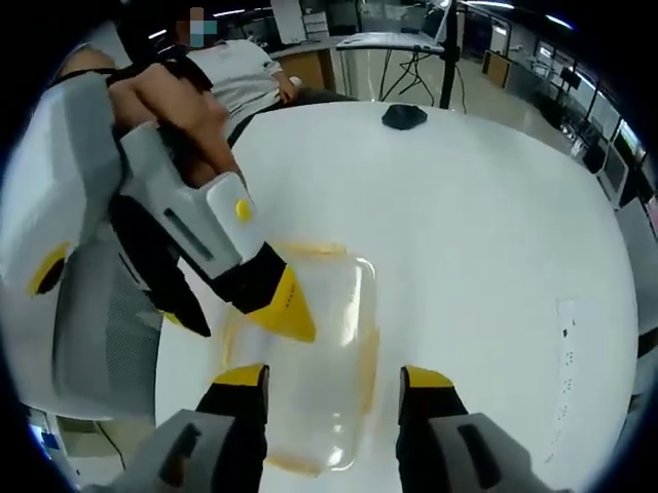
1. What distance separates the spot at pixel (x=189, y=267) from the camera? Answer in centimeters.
Approximately 27.2 cm.
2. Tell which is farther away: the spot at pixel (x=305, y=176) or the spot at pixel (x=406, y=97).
The spot at pixel (x=406, y=97).
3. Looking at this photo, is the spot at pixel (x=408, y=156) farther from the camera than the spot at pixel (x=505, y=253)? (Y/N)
Y.
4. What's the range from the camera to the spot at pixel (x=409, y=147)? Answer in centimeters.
Approximately 31.2 cm.
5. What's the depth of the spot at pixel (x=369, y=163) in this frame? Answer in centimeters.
Approximately 30.3 cm.
